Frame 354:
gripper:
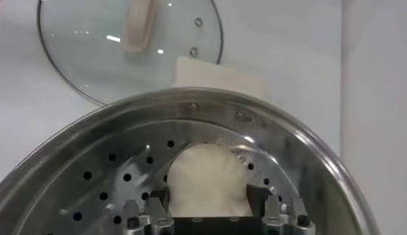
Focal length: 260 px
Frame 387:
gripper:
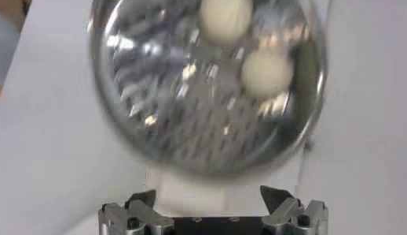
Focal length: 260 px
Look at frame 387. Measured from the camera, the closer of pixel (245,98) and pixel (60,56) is pixel (245,98).
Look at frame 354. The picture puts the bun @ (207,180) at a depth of 22.3 centimetres.
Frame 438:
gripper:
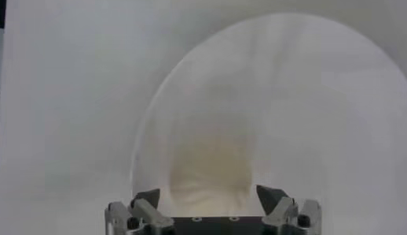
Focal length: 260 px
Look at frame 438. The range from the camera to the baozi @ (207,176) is 25.3 centimetres.
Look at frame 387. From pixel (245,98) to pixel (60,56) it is 32.6 centimetres.
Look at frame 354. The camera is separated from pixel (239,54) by 46.8 centimetres.
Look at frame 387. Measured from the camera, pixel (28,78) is 42.5 centimetres away.
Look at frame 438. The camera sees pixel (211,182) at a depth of 25.4 centimetres.
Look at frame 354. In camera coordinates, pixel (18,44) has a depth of 36.3 centimetres.
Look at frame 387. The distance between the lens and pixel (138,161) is 46.6 centimetres.
